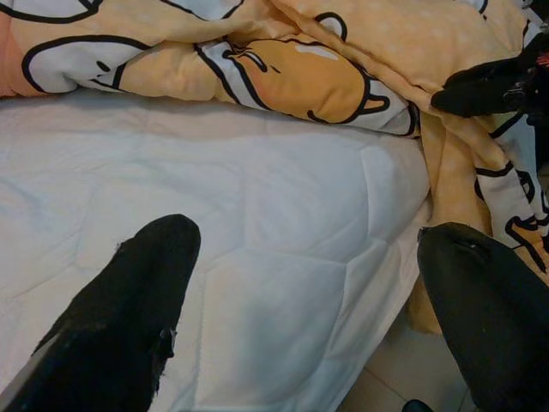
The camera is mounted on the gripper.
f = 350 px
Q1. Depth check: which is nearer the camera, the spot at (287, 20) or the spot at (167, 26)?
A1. the spot at (167, 26)

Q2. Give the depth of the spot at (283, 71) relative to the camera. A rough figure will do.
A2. 332 mm

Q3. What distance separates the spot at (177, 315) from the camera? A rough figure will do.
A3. 84 mm

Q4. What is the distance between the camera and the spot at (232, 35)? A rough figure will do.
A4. 352 mm

